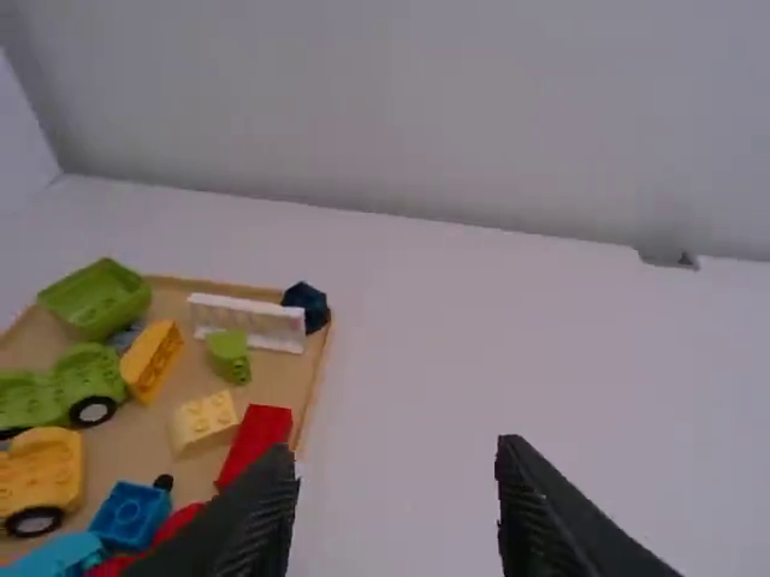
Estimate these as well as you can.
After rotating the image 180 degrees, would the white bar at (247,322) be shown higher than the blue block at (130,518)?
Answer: no
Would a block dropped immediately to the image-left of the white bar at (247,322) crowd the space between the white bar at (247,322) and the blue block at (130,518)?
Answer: yes
